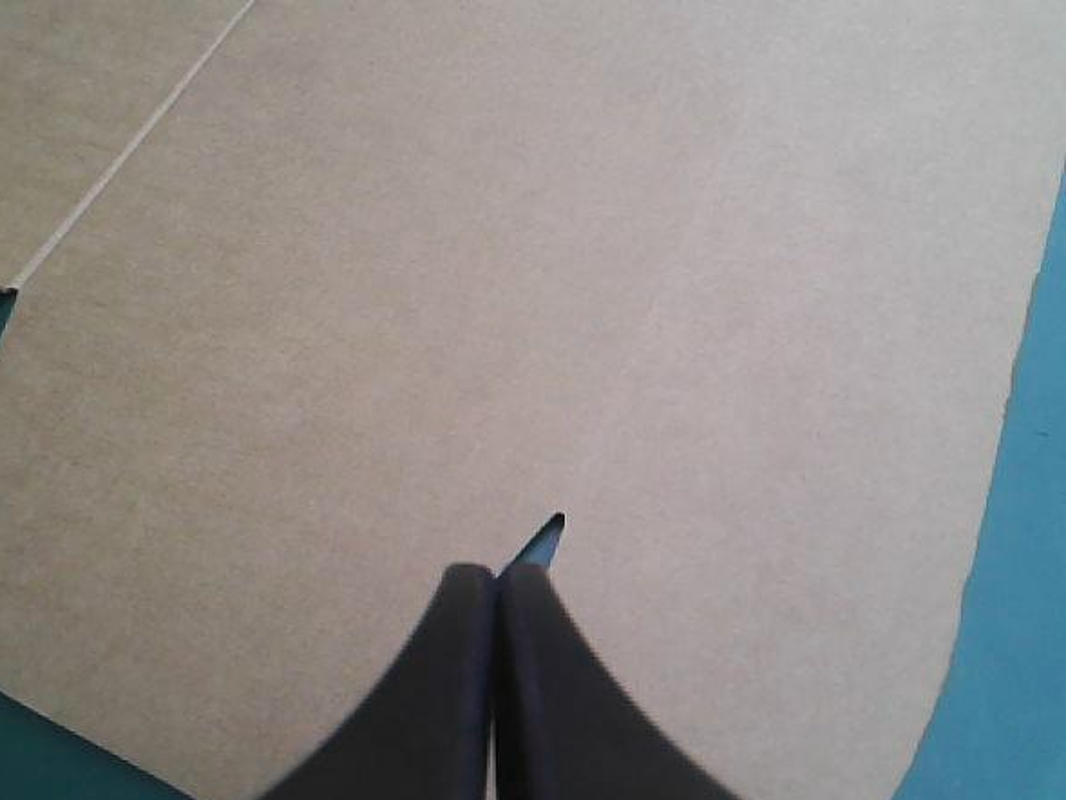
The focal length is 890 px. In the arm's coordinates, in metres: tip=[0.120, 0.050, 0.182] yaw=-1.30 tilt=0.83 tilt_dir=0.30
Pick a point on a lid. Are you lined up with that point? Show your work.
Lid: at (540, 272)
Spot straight below the gripper: (495, 720)
Gap right in the image ≈ 0.012 m
Gap up in the image ≈ 0.128 m
Image right, in the arm's axes = (cos(yaw), sin(yaw)) = (cos(-1.30), sin(-1.30)) = (0.267, -0.964)
Image up, in the arm's axes = (-sin(yaw), cos(yaw)) = (0.964, 0.267)
Move = gap right * image right + gap up * image up = 0.012 * (0.267, -0.964) + 0.128 * (0.964, 0.267) = (0.127, 0.023) m
Target = tip + move = (0.120, 0.050) + (0.127, 0.023) = (0.247, 0.073) m
Distance to move = sqrt(0.127^2 + 0.023^2) = 0.129 m
Lined up (within 0.02 m)? 0.129 >= 0.02, so no
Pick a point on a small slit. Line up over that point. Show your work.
Small slit: at (543, 534)
Spot straight below the gripper: (495, 720)
Gap right in the image ≈ 0.013 m
Gap up in the image ≈ 0.045 m
Image right, in the arm's axes = (cos(yaw), sin(yaw)) = (cos(-1.30), sin(-1.30)) = (0.267, -0.964)
Image up, in the arm's axes = (-sin(yaw), cos(yaw)) = (0.964, 0.267)
Move = gap right * image right + gap up * image up = 0.013 * (0.267, -0.964) + 0.045 * (0.964, 0.267) = (0.047, -0.001) m
Target = tip + move = (0.120, 0.050) + (0.047, -0.001) = (0.167, 0.049) m
Distance to move = sqrt(0.047^2 + (-0.001)^2) = 0.047 m
Lined up before the move (within 0.02 m)? 0.047 >= 0.02, so no
